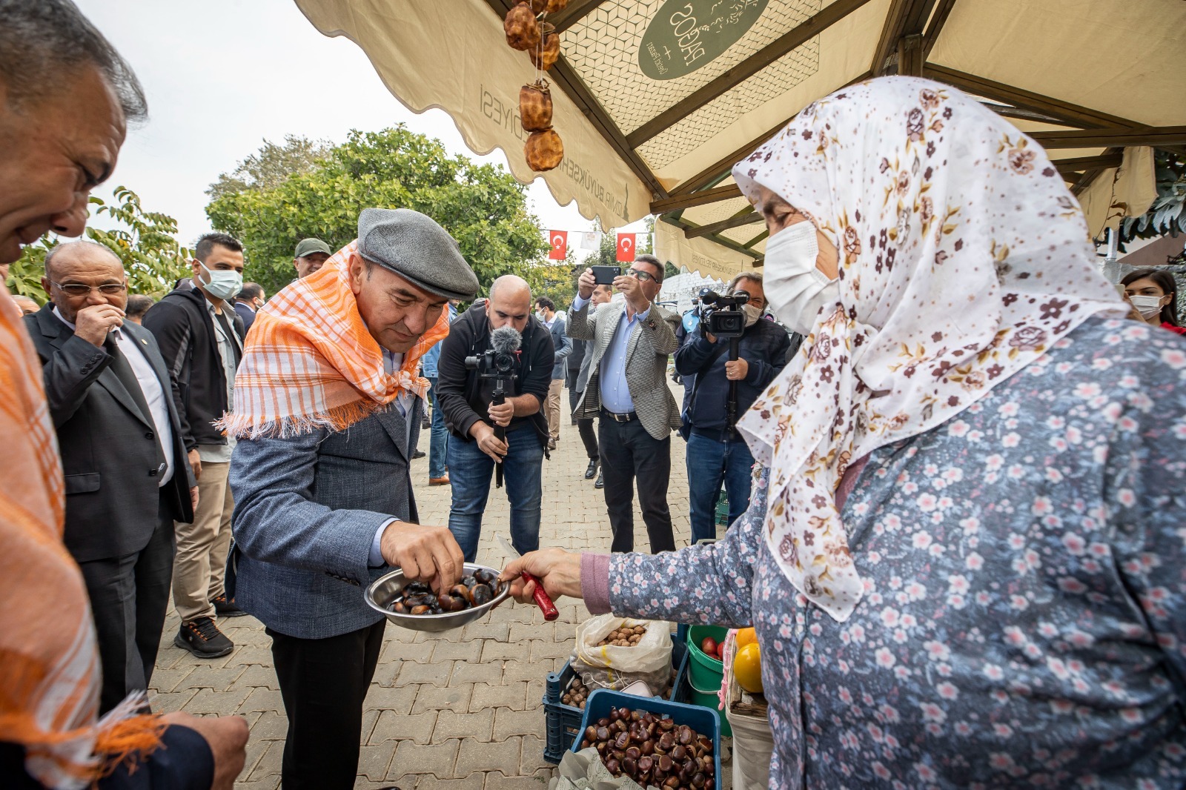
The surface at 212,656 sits 244.5 centimetres from the camera.
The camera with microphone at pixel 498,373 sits 256.2 centimetres from the camera.
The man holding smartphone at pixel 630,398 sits 287.2 centimetres from the camera.
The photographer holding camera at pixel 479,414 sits 275.1 centimetres from the camera.
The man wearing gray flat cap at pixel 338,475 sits 137.2 centimetres from the camera.
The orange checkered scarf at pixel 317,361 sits 129.9 centimetres from the camera.
